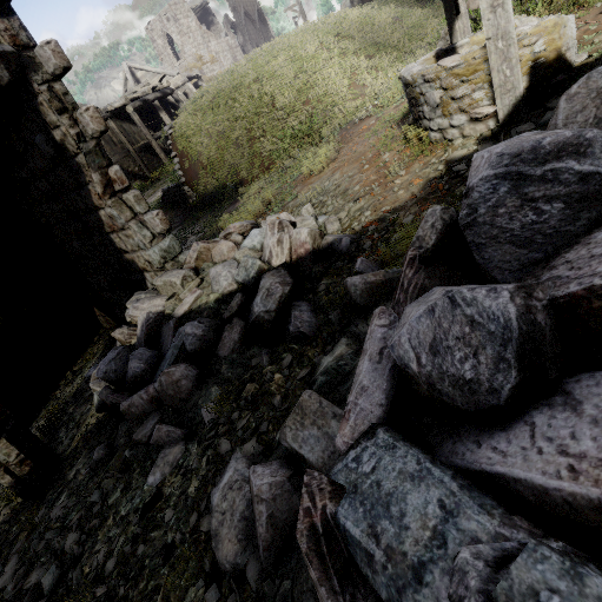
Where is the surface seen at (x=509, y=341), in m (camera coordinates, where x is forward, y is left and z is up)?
(1.56, -0.85, -0.16)

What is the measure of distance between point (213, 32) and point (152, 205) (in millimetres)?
32086

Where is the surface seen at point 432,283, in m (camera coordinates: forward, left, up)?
(2.37, -0.83, 0.12)

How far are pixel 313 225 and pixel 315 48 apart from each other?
9017 millimetres

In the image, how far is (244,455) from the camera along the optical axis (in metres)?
3.10

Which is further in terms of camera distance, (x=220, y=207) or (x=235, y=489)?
(x=220, y=207)

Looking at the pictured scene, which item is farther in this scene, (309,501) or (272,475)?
(272,475)

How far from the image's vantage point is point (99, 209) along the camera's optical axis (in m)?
5.99

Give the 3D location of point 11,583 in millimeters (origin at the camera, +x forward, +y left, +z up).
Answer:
(3828, 2787, -2696)

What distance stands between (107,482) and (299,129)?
8.79 meters

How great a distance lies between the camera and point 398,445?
1.76m

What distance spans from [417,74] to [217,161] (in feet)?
32.1

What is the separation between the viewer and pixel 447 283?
2.37 m

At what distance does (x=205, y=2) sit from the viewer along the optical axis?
36413mm

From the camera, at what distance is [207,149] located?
1329 centimetres

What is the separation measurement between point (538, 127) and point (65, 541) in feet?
20.6

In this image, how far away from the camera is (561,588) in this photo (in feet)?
3.53

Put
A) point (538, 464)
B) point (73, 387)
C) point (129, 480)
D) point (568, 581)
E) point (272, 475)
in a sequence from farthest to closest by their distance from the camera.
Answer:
point (73, 387)
point (129, 480)
point (272, 475)
point (538, 464)
point (568, 581)

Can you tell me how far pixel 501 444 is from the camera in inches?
60.5

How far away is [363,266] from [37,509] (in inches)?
183

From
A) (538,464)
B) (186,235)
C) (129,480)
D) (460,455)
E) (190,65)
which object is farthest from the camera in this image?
(190,65)

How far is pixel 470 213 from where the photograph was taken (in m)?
2.07

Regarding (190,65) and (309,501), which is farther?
(190,65)
